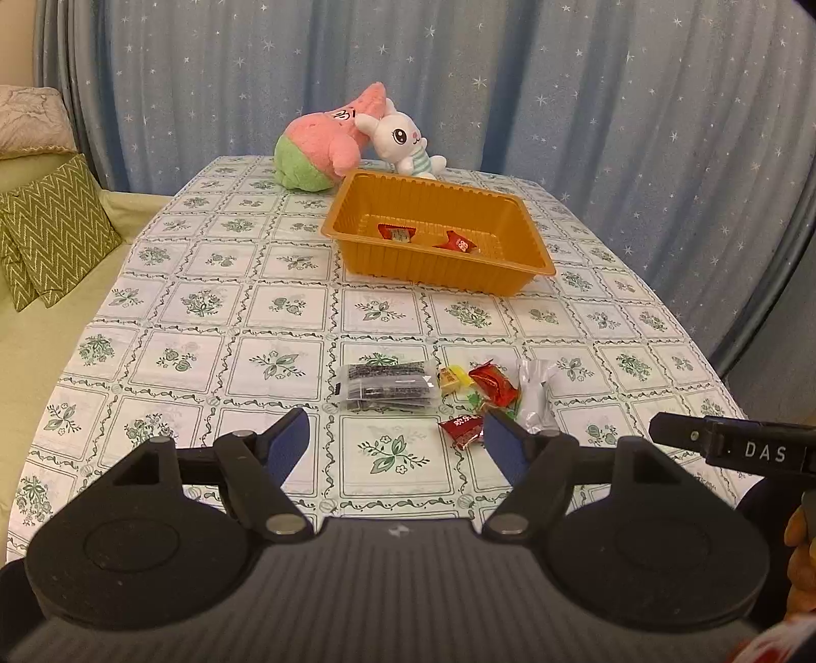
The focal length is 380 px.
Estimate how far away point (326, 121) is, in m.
0.576
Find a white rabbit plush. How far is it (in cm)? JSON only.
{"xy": [398, 141], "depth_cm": 60.6}
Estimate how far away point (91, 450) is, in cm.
22.5
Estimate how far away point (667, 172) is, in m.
0.775
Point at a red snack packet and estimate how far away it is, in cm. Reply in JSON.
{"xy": [500, 390], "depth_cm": 33.1}
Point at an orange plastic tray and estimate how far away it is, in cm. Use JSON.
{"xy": [491, 220], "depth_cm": 56.7}
